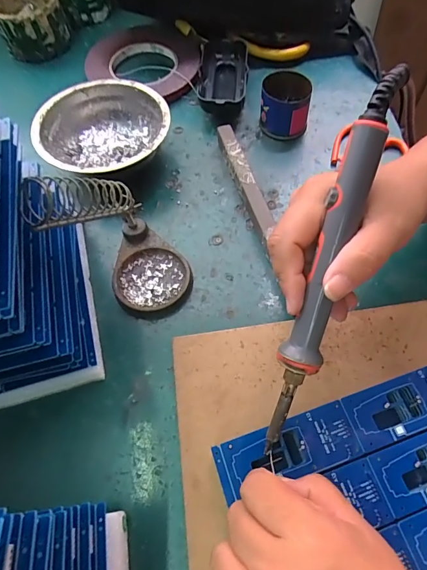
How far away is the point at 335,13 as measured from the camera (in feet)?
1.453

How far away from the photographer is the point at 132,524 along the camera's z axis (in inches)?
9.39

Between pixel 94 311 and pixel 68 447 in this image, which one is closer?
pixel 68 447

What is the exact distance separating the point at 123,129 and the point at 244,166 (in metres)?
0.150

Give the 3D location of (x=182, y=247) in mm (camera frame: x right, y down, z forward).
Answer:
(-26, -34, 353)

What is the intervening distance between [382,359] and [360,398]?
0.048 meters

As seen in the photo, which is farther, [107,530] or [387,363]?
[387,363]

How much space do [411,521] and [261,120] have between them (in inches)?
15.51

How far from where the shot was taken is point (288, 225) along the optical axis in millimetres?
199

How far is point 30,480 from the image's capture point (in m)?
0.260

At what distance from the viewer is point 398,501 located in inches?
8.28

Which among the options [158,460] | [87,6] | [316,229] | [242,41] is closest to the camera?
[316,229]

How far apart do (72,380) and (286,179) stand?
277mm

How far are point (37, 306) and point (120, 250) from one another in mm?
107

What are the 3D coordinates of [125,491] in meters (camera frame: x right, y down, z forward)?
(-0.059, 0.144, 0.248)

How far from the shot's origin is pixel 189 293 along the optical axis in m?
0.326

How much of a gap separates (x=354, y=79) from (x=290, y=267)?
36.3 cm

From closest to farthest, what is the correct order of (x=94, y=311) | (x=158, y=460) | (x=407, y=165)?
(x=407, y=165), (x=158, y=460), (x=94, y=311)

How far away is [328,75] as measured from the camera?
1.492 ft

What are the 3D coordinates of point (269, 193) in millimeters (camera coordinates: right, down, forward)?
(60, -92, 378)

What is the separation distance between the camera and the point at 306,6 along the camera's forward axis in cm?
43.6

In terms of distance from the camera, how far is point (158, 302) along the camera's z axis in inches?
12.58
